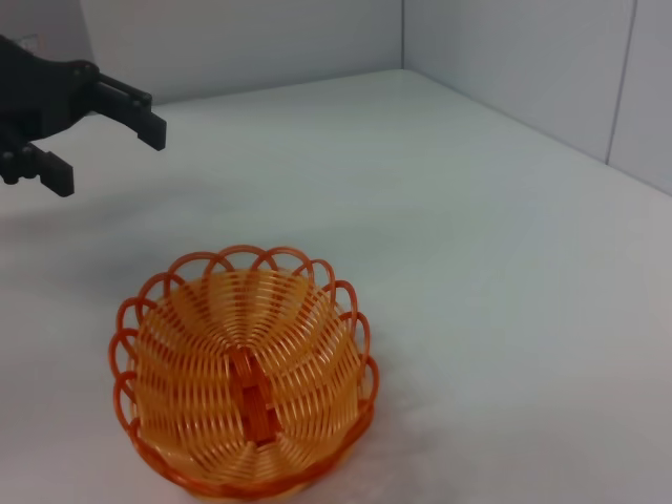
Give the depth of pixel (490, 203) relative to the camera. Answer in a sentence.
Relative to the camera, pixel (490, 203) sits at a depth of 0.507 meters.

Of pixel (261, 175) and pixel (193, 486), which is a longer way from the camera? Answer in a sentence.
Of the two, pixel (261, 175) and pixel (193, 486), the farther is pixel (261, 175).

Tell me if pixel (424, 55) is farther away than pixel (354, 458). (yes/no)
Yes.

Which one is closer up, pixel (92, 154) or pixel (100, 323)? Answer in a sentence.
Weighing pixel (92, 154) against pixel (100, 323) for camera distance, the nearer is pixel (100, 323).

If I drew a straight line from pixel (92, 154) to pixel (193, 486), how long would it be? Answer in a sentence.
In the real scene, pixel (92, 154) and pixel (193, 486) are separated by 0.472 meters, point to point.

